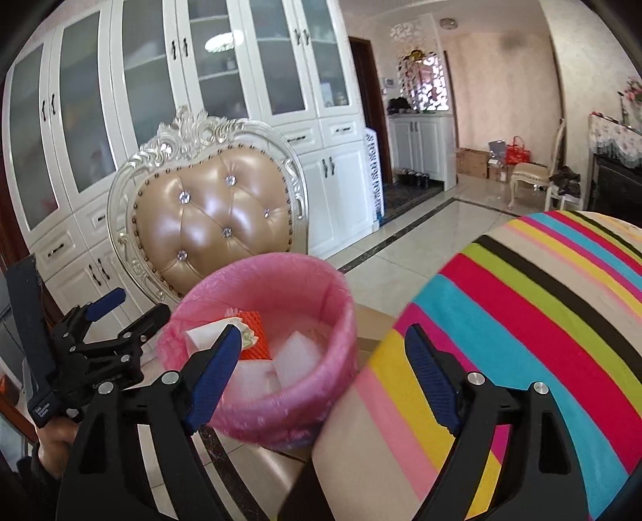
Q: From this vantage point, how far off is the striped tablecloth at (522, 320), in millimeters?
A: Along the camera's viewing axis, the striped tablecloth at (522, 320) is 215 mm out.
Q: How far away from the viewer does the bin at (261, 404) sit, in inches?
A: The distance from the camera to the bin at (261, 404) is 7.0 in.
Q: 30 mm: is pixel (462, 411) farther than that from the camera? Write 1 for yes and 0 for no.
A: 1
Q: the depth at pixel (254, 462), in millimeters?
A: Pixel (254, 462) is at a depth of 671 mm.
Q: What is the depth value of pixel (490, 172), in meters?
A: Pixel (490, 172) has a depth from the camera of 2.903 m.
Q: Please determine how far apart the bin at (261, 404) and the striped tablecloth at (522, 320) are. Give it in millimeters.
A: The distance from the bin at (261, 404) to the striped tablecloth at (522, 320) is 292 mm.
